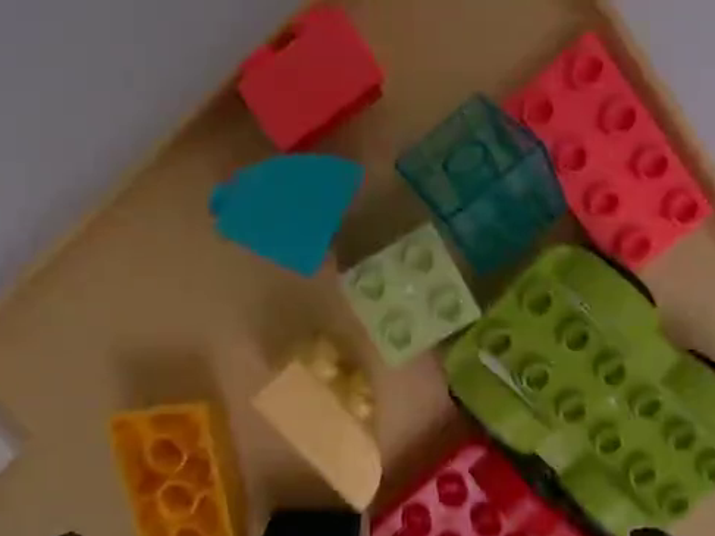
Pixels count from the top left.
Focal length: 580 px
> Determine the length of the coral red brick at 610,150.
~6.5 centimeters
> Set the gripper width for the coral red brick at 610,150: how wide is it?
~3.2 centimeters
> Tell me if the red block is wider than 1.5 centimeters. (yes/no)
Yes
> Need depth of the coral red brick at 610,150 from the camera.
~16.4 centimeters
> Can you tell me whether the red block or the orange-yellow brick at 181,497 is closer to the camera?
The red block
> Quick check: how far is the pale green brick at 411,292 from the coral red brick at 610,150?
~7.0 centimeters
